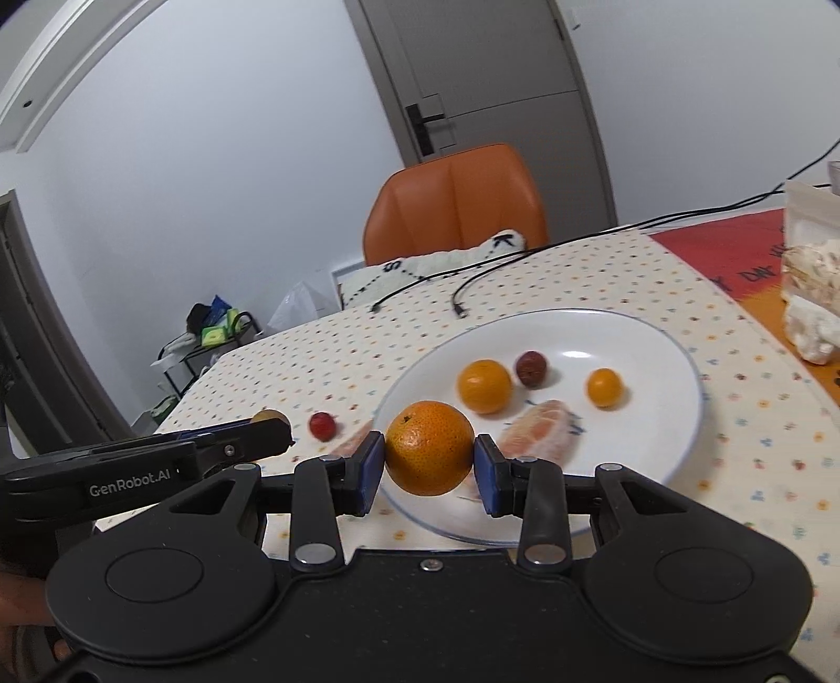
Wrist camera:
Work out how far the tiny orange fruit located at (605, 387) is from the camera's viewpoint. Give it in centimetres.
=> 23.5 cm.
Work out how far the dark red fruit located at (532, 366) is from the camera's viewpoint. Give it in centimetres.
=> 27.7 cm.
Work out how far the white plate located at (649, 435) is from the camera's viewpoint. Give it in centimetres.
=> 20.0 cm.
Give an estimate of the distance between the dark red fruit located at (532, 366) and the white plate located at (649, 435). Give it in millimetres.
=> 102 mm.
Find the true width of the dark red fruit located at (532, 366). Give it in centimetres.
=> 2.5 cm.
